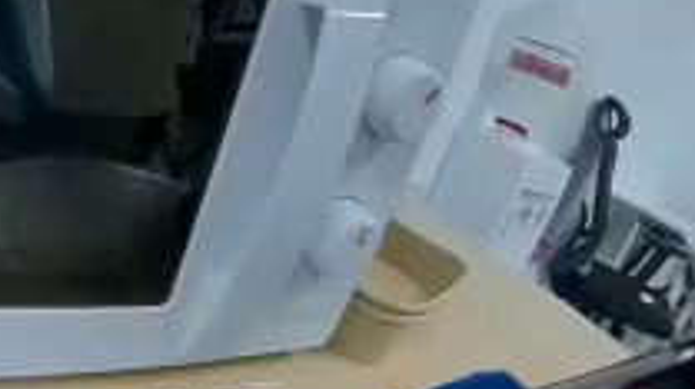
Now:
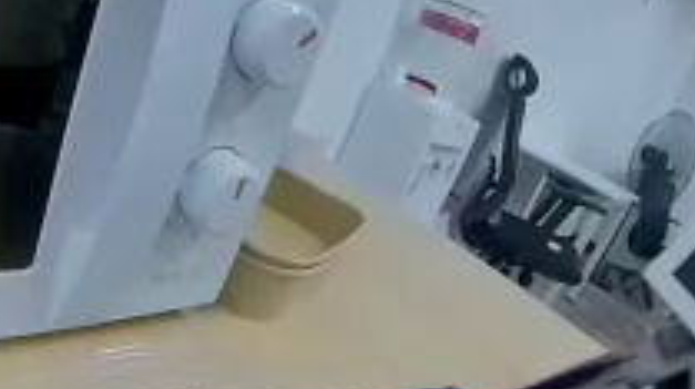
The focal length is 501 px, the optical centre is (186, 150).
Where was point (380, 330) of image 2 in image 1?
hidden
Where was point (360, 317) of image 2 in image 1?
[460, 365]
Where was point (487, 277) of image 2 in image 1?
[578, 325]
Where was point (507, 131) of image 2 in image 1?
[599, 177]
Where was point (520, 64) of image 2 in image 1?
[611, 106]
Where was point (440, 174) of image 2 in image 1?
[531, 221]
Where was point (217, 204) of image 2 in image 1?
[339, 250]
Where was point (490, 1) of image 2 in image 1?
[580, 42]
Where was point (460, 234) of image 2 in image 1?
[550, 283]
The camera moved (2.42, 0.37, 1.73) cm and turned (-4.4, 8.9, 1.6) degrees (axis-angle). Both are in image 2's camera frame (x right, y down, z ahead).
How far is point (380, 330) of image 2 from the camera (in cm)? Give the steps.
Same point in image 1: hidden, so can't triangulate
Estimated depth: about 35.4 cm
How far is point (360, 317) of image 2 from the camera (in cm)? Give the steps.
Same point in image 1: (460, 365)
Lens distortion: too large to triangulate
Estimated depth: about 36.5 cm
